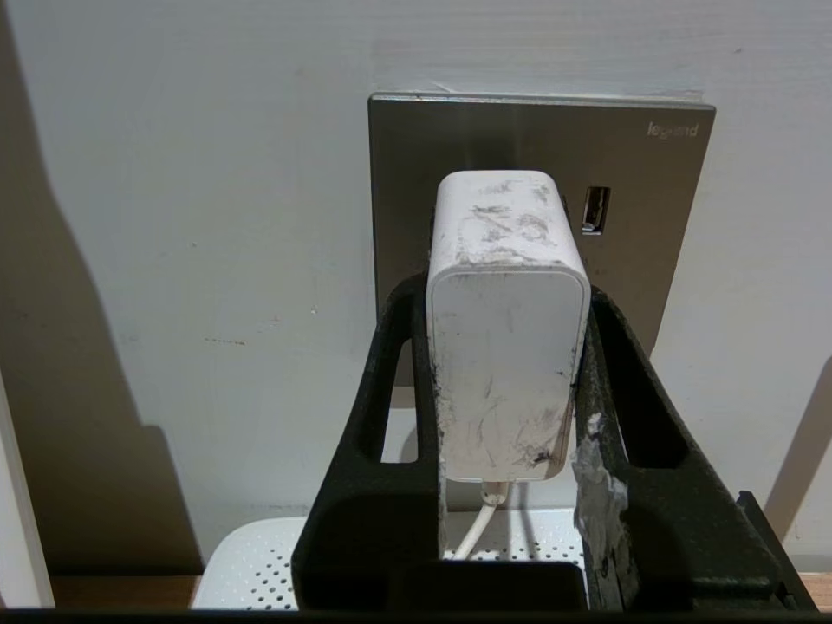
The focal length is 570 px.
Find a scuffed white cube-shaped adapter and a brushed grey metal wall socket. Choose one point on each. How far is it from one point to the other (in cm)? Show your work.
Scuffed white cube-shaped adapter: at (507, 347), depth ≈ 10.8 cm
Brushed grey metal wall socket: at (659, 217), depth ≈ 15.6 cm
Offset in the image plane ≈ 5.8 cm
Depth offset = 15.6 - 10.8 = 4.8 cm
Straight-line distance = sqrt(offset in the image plane^2 + depth offset^2) = sqrt(5.8^2 + 4.8^2) = 7.5 cm
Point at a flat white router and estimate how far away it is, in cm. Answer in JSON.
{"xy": [259, 563], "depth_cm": 19.8}
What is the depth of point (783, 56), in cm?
14.3
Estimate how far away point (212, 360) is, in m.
0.183
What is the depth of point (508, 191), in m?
0.122
